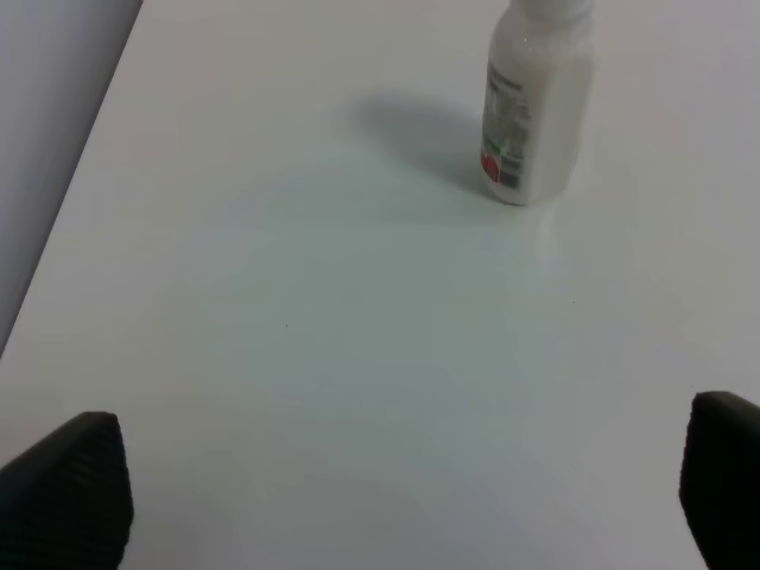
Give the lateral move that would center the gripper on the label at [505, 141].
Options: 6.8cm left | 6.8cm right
6.8cm right
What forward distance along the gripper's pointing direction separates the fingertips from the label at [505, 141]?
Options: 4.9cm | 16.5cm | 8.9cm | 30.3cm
30.3cm
